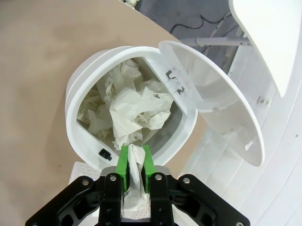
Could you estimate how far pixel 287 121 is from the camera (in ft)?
3.313

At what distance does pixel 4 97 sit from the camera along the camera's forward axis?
0.192 m

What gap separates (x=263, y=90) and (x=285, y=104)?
9.67 inches

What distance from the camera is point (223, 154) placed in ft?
4.491

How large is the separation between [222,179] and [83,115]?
1.375 m

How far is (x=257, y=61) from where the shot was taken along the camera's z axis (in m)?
1.362

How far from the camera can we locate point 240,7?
13.76 inches

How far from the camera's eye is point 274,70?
20.85 inches

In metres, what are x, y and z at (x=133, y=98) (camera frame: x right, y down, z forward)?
(-0.019, -0.020, 0.180)

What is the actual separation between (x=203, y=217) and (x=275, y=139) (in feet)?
4.374

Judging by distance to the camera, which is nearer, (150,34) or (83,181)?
(83,181)

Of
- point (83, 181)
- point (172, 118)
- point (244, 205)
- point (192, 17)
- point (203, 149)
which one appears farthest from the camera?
point (203, 149)

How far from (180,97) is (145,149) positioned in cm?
7.3

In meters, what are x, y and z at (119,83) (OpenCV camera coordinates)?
(-0.038, -0.040, 0.198)

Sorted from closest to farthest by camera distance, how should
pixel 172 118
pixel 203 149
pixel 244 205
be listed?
pixel 172 118, pixel 244 205, pixel 203 149

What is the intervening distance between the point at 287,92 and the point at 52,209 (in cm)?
153.1

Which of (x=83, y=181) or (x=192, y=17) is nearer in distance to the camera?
(x=83, y=181)

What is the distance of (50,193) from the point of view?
0.919 ft

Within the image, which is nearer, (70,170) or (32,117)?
(32,117)

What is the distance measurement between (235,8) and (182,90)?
13.98 inches

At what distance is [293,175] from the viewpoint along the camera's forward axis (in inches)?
33.64

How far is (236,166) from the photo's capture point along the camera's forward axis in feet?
4.076

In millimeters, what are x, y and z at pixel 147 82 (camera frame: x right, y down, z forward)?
(-5, -44, 212)
